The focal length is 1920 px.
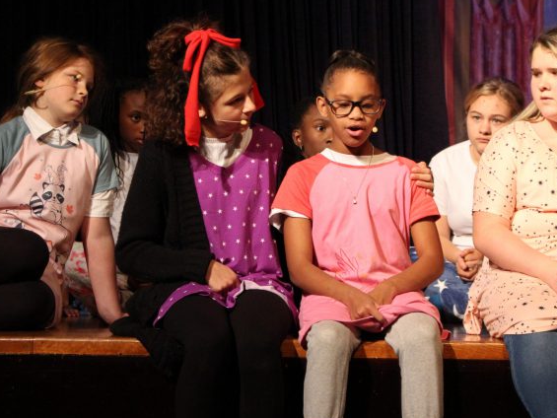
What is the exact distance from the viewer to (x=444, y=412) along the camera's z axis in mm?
4424

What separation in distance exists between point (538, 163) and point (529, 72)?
3.78 meters

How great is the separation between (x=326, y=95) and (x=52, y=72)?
0.81 metres

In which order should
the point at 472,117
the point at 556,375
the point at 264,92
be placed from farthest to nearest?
the point at 264,92, the point at 472,117, the point at 556,375

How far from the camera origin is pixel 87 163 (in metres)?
5.17

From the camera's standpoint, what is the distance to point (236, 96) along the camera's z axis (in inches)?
188

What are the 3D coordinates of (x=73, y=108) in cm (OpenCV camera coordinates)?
(-54, -26, 509)

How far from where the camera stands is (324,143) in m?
6.67

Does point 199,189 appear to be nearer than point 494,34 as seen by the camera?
Yes

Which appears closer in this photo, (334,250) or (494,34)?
(334,250)

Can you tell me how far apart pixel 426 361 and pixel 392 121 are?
12.7 ft

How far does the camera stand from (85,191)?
515 centimetres

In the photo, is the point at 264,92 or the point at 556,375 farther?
the point at 264,92

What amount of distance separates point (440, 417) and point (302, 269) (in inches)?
23.3

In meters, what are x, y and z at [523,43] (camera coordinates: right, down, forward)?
(1.08, -0.73, 8.45)

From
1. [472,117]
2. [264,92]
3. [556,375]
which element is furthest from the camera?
[264,92]

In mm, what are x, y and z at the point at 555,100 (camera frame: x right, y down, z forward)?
(665, -261, 4605)

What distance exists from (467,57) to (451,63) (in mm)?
91

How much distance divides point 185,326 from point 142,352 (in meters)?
0.22

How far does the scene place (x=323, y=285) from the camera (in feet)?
14.3

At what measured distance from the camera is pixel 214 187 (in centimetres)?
471

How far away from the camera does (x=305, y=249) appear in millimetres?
4527

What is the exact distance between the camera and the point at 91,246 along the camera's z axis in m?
5.19
